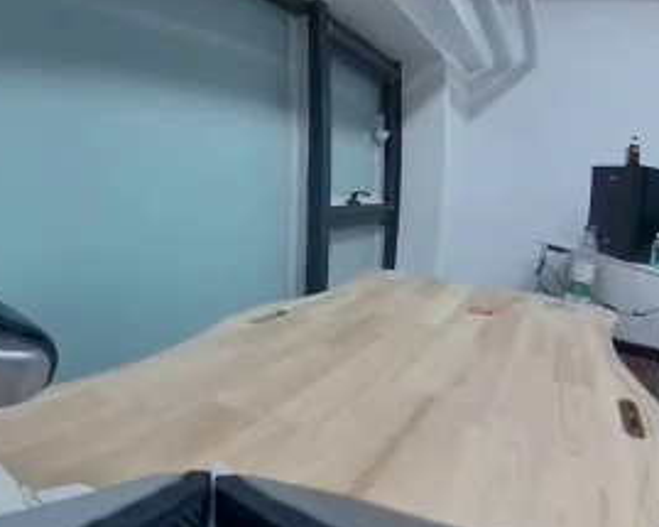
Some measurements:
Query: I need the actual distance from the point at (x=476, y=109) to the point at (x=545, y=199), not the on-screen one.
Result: Just about 84.4 centimeters.
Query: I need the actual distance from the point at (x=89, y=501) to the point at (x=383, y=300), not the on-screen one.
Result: Just about 94.9 centimeters.
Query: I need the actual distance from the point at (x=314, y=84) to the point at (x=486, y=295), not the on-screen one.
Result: Just about 97.3 centimeters.
